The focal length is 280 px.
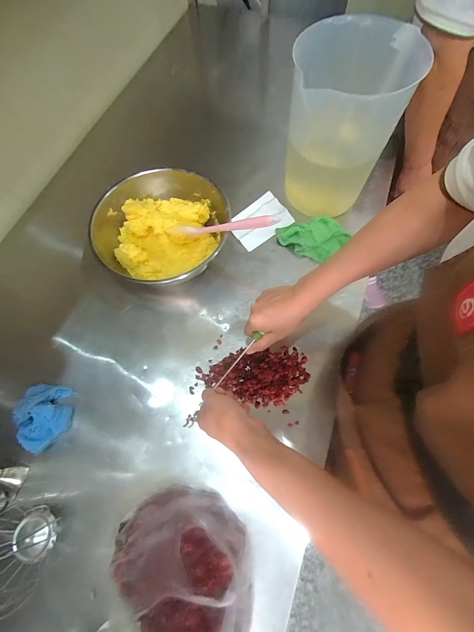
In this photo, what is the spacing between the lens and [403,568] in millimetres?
200

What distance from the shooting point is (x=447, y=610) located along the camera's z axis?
0.578 ft

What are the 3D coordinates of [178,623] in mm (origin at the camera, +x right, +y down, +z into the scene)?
(-75, 395, 360)

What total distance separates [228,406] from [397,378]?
207 mm

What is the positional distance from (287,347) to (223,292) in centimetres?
16.9

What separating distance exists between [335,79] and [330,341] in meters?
0.456

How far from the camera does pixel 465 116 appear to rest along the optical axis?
0.606 m

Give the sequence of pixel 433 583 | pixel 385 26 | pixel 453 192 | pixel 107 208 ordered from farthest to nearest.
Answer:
pixel 107 208, pixel 385 26, pixel 453 192, pixel 433 583

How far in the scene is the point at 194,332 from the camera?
1.798 feet

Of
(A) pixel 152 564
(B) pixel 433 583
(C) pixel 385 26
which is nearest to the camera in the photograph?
(B) pixel 433 583

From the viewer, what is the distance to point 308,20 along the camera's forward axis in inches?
45.99

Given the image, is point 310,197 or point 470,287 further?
point 310,197

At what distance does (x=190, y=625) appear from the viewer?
35.7 cm

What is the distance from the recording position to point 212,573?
0.388m

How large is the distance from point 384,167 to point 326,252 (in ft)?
0.975

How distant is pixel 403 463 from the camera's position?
0.319 m

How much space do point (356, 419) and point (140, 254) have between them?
47.0cm

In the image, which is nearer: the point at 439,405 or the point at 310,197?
the point at 439,405

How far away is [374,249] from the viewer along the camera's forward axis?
13.47 inches

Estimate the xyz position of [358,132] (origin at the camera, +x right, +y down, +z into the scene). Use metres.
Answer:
(0.205, -0.310, 0.472)

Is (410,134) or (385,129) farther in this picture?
(410,134)

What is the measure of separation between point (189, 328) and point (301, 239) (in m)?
0.298

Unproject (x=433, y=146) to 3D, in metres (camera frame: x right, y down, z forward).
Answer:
(0.461, -0.398, 0.656)
